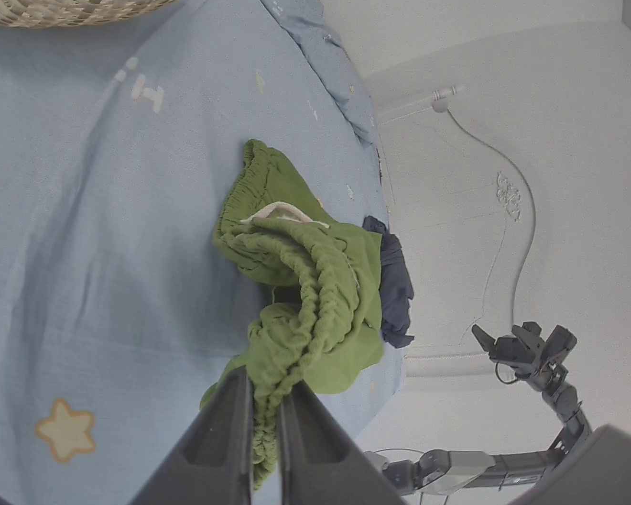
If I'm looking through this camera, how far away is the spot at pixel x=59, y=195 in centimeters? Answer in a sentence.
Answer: The z-distance from the camera to the spot at pixel x=59, y=195 is 8.8 cm.
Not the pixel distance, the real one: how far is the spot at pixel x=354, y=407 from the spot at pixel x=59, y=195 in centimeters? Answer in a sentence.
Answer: Between the spot at pixel x=354, y=407 and the spot at pixel x=59, y=195, the distance is 54.0 cm.
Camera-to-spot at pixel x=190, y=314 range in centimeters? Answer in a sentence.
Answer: The spot at pixel x=190, y=314 has a depth from the camera of 16.4 cm.
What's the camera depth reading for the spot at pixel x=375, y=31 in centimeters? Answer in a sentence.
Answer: The image puts the spot at pixel x=375, y=31 at a depth of 128.8 cm.
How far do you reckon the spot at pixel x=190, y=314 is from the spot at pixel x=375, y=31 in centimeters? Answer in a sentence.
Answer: The spot at pixel x=375, y=31 lies at a distance from the spot at pixel x=190, y=314 of about 193.1 cm.
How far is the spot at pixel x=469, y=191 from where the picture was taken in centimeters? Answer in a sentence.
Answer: Judging by eye, the spot at pixel x=469, y=191 is 102.2 cm from the camera.
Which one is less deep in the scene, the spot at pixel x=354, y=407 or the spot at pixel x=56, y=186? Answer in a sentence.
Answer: Between the spot at pixel x=354, y=407 and the spot at pixel x=56, y=186, the one more in the foreground is the spot at pixel x=56, y=186.
